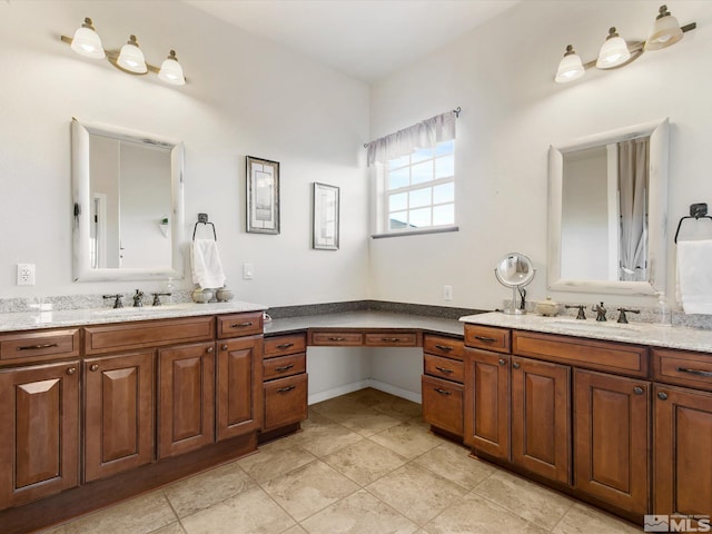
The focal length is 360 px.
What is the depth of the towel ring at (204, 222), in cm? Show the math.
Opposite edges: (198, 213), (215, 241)
Physical span ≈ 24.8 cm
Apparent span = sqrt((215 - 198)^2 + (241 - 213)^2) = 33 px
Depth = focal length * physical span / apparent span = 360 * 24.8 / 33 = 270.5 cm
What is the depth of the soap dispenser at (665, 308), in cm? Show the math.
Opposite edges: (662, 292), (666, 324)
Physical span ≈ 18.4 cm
Apparent span = sqrt((666 - 662)^2 + (324 - 292)^2) = 32 px
Depth = focal length * physical span / apparent span = 360 * 18.4 / 32 = 207.0 cm
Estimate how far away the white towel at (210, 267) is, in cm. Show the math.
Opposite edges: (204, 238), (209, 289)
Physical span ≈ 37.0 cm
Apparent span = sqrt((209 - 204)^2 + (289 - 238)^2) = 51 px
Depth = focal length * physical span / apparent span = 360 * 37.0 / 51 = 261.2 cm
